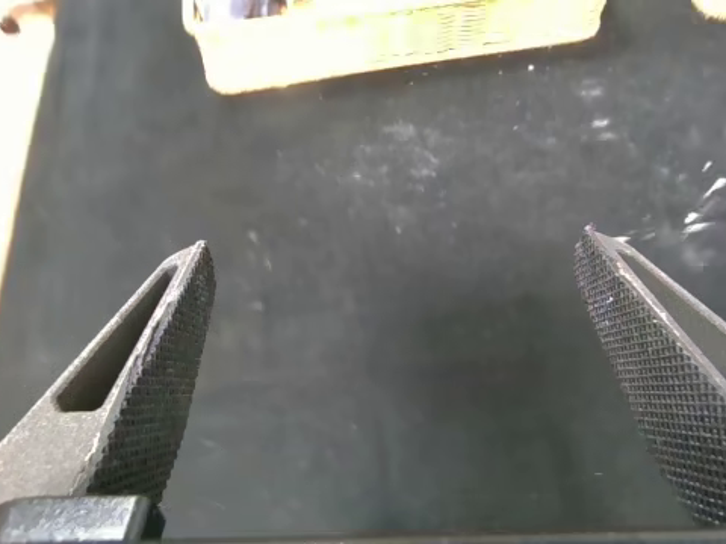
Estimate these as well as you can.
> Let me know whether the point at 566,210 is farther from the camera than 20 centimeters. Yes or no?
yes
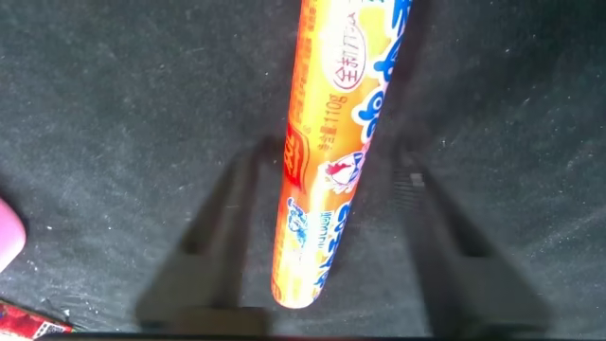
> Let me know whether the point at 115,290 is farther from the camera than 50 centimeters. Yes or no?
no
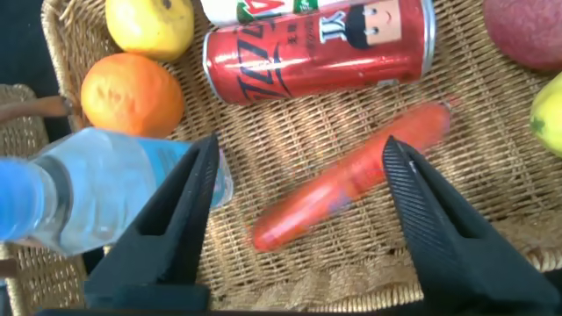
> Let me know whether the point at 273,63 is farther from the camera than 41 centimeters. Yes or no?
no
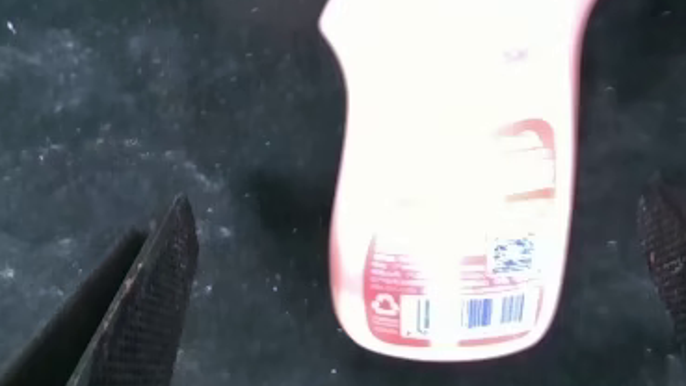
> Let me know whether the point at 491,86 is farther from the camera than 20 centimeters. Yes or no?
no
